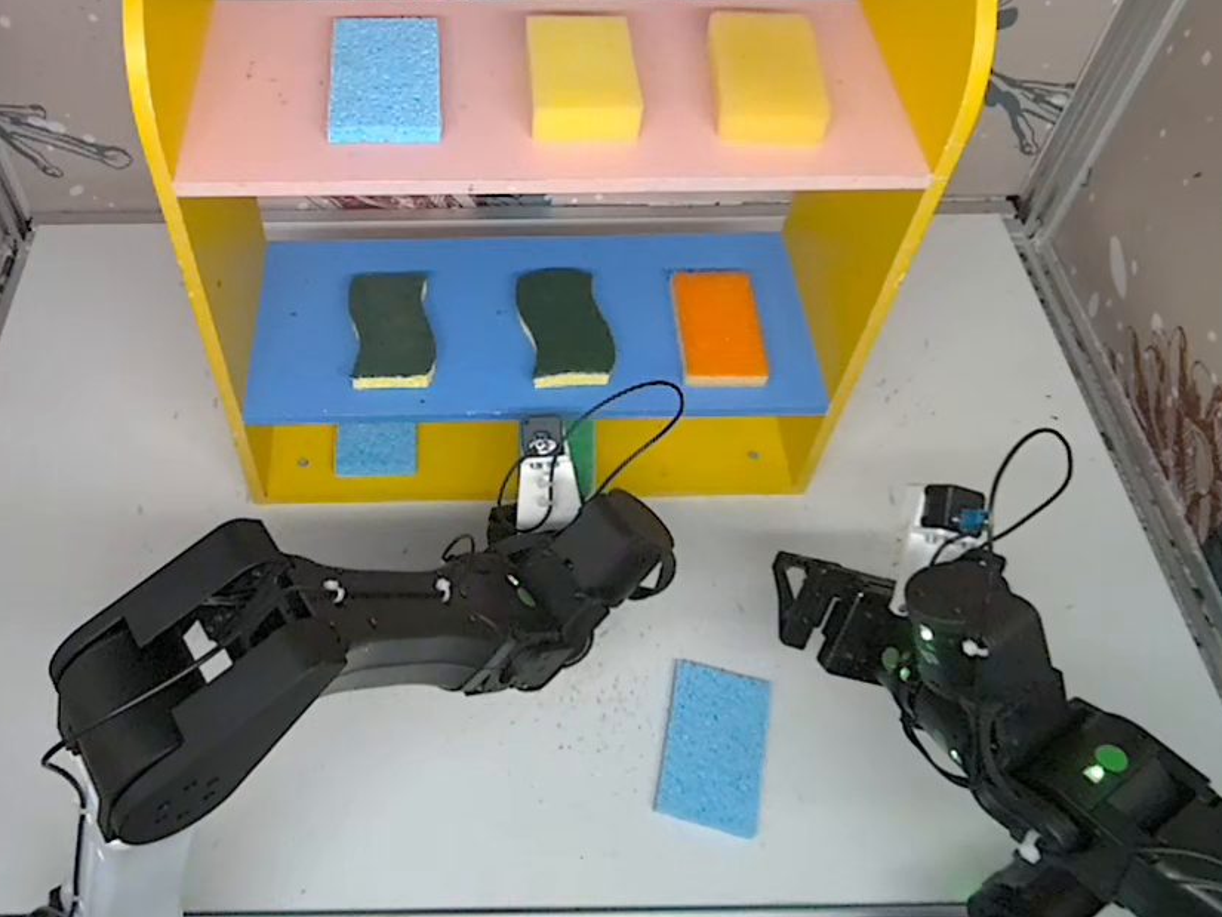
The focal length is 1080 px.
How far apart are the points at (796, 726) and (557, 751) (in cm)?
19.1
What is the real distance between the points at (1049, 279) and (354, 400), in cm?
83.4
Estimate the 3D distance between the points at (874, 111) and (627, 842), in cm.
57.0
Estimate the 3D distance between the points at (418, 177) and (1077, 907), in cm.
60.0
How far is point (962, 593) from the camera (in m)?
0.621
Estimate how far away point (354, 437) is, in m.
1.019
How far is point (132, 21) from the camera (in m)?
0.629
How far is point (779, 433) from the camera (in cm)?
102.7
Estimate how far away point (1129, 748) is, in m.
0.578
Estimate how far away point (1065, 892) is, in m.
0.659
